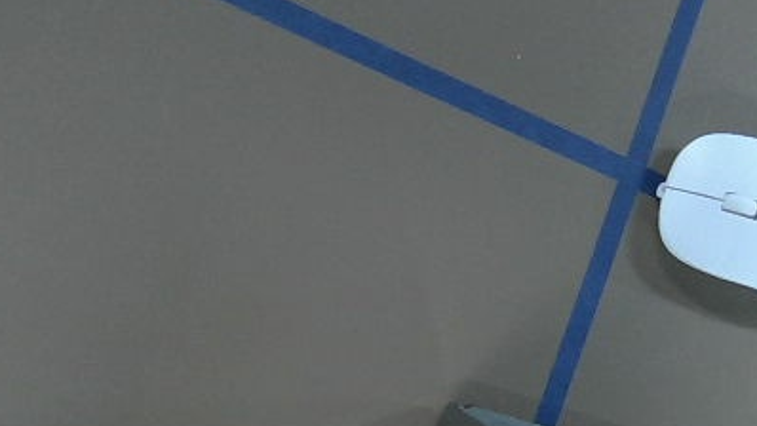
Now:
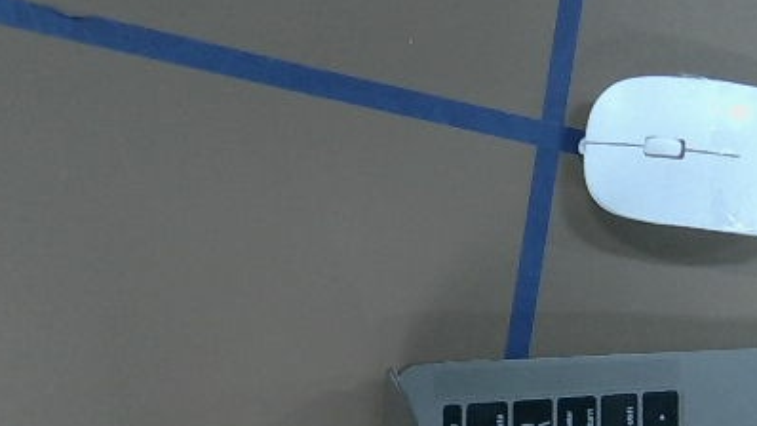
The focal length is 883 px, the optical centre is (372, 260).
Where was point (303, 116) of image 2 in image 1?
[404, 108]
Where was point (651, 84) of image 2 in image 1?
[737, 143]
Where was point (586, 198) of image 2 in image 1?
[656, 241]
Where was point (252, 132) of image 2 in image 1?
[353, 113]
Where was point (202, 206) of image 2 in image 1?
[293, 175]
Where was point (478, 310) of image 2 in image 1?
[532, 329]
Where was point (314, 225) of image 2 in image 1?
[394, 215]
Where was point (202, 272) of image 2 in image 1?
[280, 239]
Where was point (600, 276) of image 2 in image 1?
[653, 319]
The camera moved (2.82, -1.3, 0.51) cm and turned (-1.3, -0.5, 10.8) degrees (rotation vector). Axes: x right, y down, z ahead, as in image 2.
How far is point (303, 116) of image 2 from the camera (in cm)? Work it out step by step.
In image 1: (404, 108)
Lens distortion: small
Without the rotation = (404, 108) rotated by (1.3, 0.5, -10.8) degrees = (381, 83)
Shift in x = 381 − 303 = 78 px
Pixels from centre = 381 − 372 = 9 px
Depth = (focal length × move right − pixels from centre × move ahead) ÷ shift = (883 × 2.82 − 9 × 0.51) ÷ 78 = (2490.06 − 4.59) ÷ 78 = 2485.47 ÷ 78 = 31.9 cm
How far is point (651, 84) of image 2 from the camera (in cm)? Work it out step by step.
In image 1: (737, 143)
Lens distortion: small
Without the rotation = (737, 143) rotated by (1.3, 0.5, -10.8) degrees = (717, 55)
Shift in x = 717 − 651 = 66 px
Pixels from centre = 717 − 372 = 345 px
Depth = (focal length × move right − pixels from centre × move ahead) ÷ shift = (883 × 2.82 − 345 × 0.51) ÷ 66 = (2490.06 − 175.95) ÷ 66 = 2314.11 ÷ 66 = 35.1 cm
